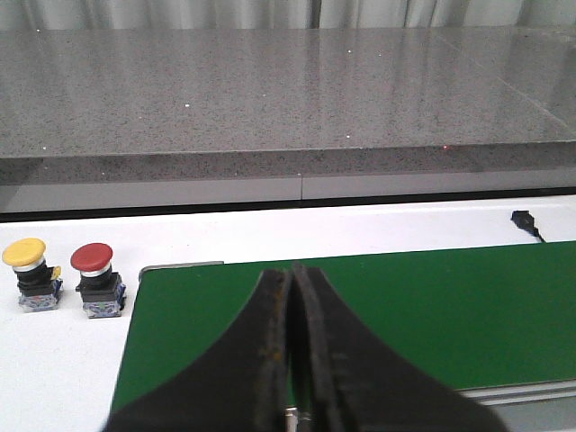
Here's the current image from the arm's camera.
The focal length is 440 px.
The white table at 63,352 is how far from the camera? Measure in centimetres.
43 centimetres.

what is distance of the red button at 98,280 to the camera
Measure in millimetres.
435 millimetres.

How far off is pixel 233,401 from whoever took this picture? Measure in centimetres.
6 centimetres.

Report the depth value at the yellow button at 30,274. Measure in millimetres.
440 millimetres.

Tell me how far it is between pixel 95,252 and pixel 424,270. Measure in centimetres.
32 centimetres.

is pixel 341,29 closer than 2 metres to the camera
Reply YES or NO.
YES.

